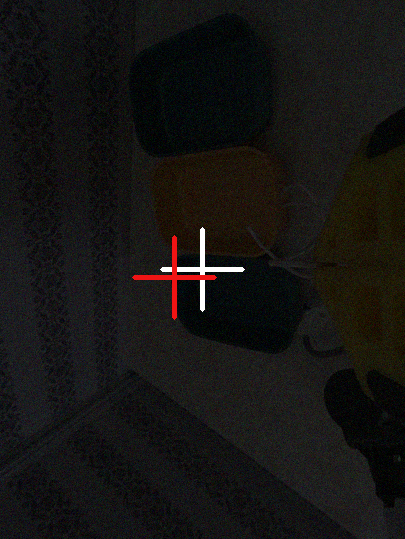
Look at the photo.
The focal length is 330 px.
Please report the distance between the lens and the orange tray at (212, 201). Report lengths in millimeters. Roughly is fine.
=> 601 mm
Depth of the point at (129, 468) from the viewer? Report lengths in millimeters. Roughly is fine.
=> 755 mm
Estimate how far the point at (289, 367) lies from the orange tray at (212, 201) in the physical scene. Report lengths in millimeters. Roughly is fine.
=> 337 mm
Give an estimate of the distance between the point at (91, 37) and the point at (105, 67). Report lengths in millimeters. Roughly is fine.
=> 48 mm
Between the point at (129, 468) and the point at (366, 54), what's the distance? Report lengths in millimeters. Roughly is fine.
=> 885 mm
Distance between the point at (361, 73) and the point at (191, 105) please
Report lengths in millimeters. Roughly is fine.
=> 271 mm
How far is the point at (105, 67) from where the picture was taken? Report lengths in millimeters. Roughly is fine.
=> 582 mm
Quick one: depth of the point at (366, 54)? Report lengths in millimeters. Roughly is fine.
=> 401 mm
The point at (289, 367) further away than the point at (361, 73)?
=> yes
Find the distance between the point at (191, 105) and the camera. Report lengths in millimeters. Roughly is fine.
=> 566 mm
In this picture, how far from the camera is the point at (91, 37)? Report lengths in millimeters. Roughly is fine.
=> 545 mm
